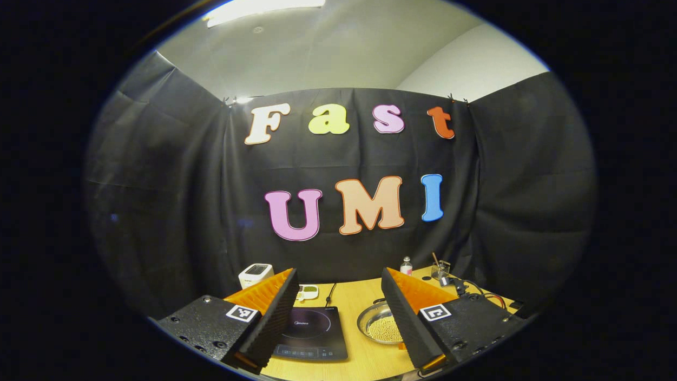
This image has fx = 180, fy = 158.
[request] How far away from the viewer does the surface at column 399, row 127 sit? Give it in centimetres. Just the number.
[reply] 89.0
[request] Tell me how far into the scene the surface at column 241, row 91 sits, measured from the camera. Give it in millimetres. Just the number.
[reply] 1755
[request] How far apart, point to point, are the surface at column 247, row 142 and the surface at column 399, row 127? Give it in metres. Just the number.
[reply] 0.886
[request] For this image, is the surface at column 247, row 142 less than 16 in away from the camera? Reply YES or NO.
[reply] NO
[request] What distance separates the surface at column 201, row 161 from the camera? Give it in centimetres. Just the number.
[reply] 70.8
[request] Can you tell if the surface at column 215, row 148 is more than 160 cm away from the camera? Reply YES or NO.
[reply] NO
